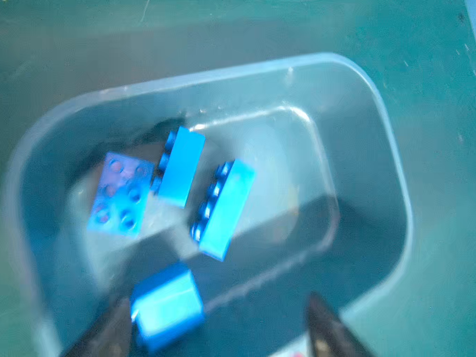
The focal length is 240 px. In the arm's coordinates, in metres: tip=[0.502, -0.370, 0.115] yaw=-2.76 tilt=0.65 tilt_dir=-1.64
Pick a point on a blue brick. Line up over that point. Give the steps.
Blue brick: at (212, 229)
Going straight down, the gripper lands at: (177, 244)
Gap right in the image ≈ 0.019 m
Gap up in the image ≈ 0.014 m
Image right, in the arm's axes = (cos(yaw), sin(yaw)) = (cos(-2.76), sin(-2.76)) = (-0.928, -0.372)
Image up, in the arm's axes = (-sin(yaw), cos(yaw)) = (0.372, -0.928)
Move = gap right · image right + gap up · image up = 0.019 · (-0.928, -0.372) + 0.014 · (0.372, -0.928) = (-0.012, -0.020) m
Target = tip + move = (0.502, -0.370) + (-0.012, -0.020) = (0.490, -0.390) m
Distance to move = √((-0.012)² + (-0.020)²) = 0.023 m
Lined up before moving (within 0.02 m)? 0.023 ≥ 0.02, so no
